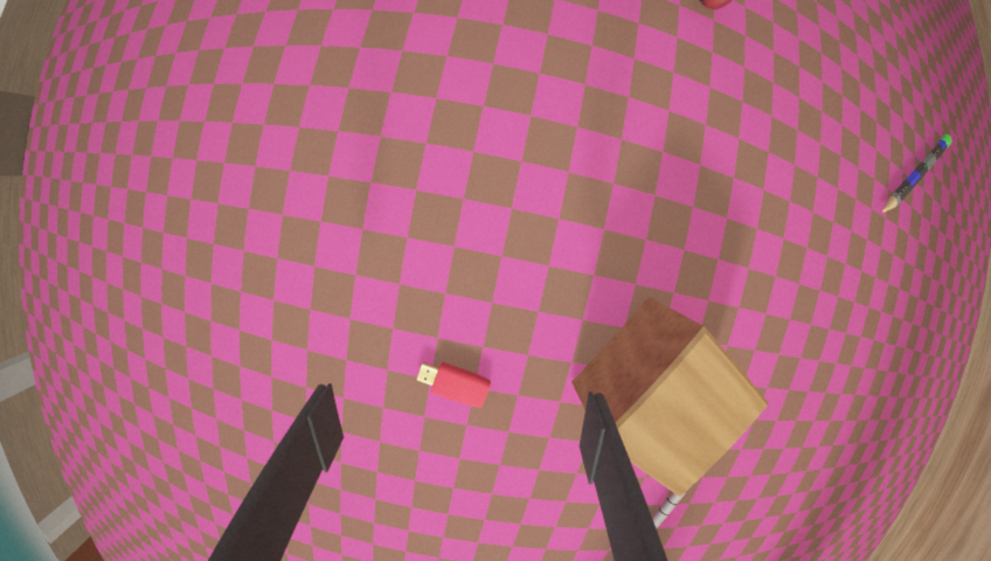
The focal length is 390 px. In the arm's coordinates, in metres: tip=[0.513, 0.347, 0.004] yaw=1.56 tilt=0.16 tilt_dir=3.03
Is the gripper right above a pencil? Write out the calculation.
Pencil: at (917, 174)
Going straight down, the gripper lands at: (465, 364)
Offset right in the picture ≈ 0.281 m
Offset up in the picture ≈ 0.109 m
Picture right, in the arm's axes = (cos(yaw), sin(yaw)) = (cos(1.56), sin(1.56)) = (0.011, 1.000)
Picture up, in the arm's axes = (-sin(yaw), cos(yaw)) = (-1.000, 0.011)
Move = offset right · picture right + offset up · picture up = 0.281 · (0.011, 1.000) + 0.109 · (-1.000, 0.011) = (-0.106, 0.282) m
New position = tip + move = (0.513, 0.347) + (-0.106, 0.282) = (0.407, 0.629) m
Length of the move = √((-0.106)² + 0.282²) = 0.301 m
Lined up (within 0.02 m)? 0.301 ≥ 0.02, so no
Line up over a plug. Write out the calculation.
Plug: at (455, 383)
Going straight down, the gripper lands at: (465, 364)
Offset right in the picture ≈ -0.004 m
Offset up in the picture ≈ -0.006 m
Picture right, in the arm's axes = (cos(yaw), sin(yaw)) = (cos(1.56), sin(1.56)) = (0.011, 1.000)
Picture up, in the arm's axes = (-sin(yaw), cos(yaw)) = (-1.000, 0.011)
Move = offset right · picture right + offset up · picture up = -0.004 · (0.011, 1.000) + (-0.006) · (-1.000, 0.011) = (0.006, -0.004) m
New position = tip + move = (0.513, 0.347) + (0.006, -0.004) = (0.519, 0.343) m
Length of the move = √(0.006² + (-0.004)²) = 0.007 m
Lined up before the move (within 0.02 m)? 0.007 < 0.02, so yes
